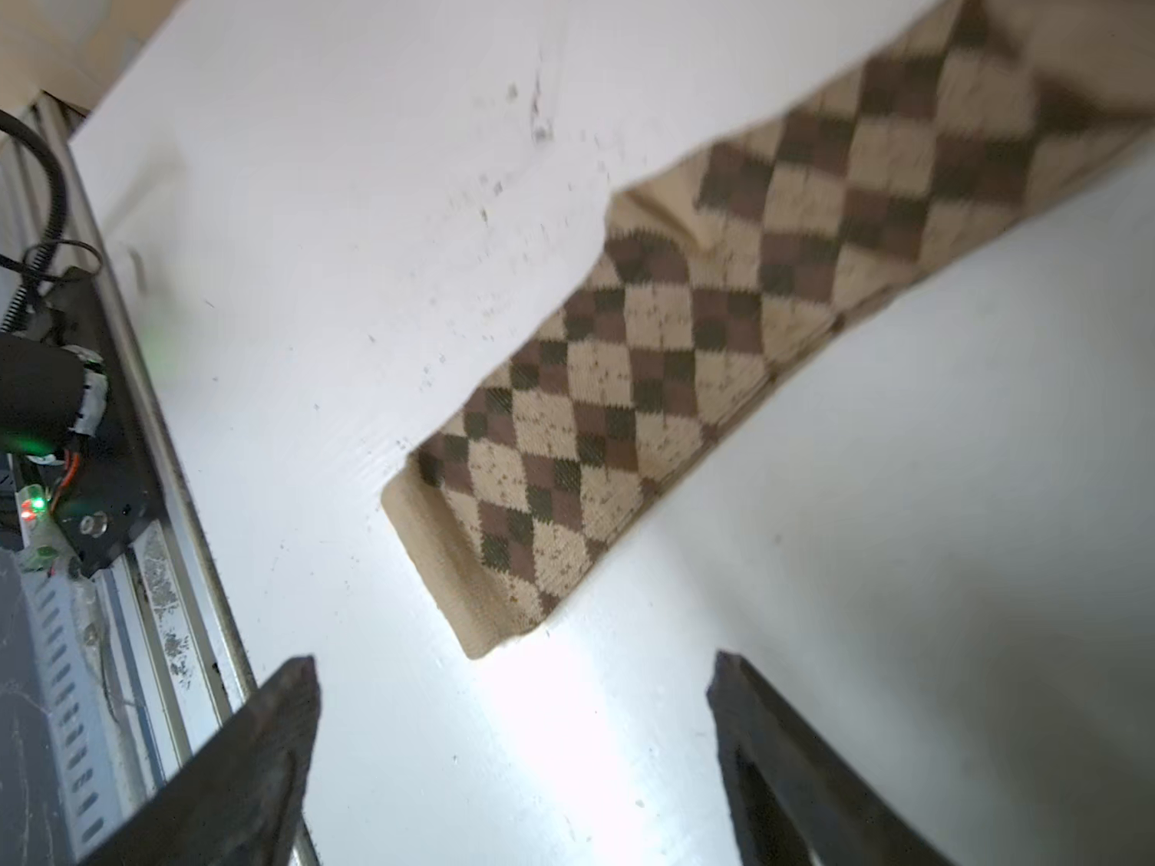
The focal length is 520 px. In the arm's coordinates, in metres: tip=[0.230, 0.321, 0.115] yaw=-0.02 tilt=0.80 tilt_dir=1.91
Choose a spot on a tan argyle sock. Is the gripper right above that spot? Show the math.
Tan argyle sock: pixel (809, 215)
Where the gripper would land: (607, 615)
Gap right in the image ≈ 0.085 m
Gap up in the image ≈ 0.135 m
Image right, in the arm's axes = (cos(yaw), sin(yaw)) = (cos(-0.02), sin(-0.02)) = (1.000, -0.020)
Image up, in the arm's axes = (-sin(yaw), cos(yaw)) = (0.020, 1.000)
Move = gap right × image right + gap up × image up = 0.085 × (1.000, -0.020) + 0.135 × (0.020, 1.000) = (0.088, 0.133) m
Target = tip + move = (0.230, 0.321) + (0.088, 0.133) = (0.318, 0.454) m
Length of the move = √(0.088² + 0.133²) = 0.159 m
Lined up (within 0.02 m)? 0.159 ≥ 0.02, so no
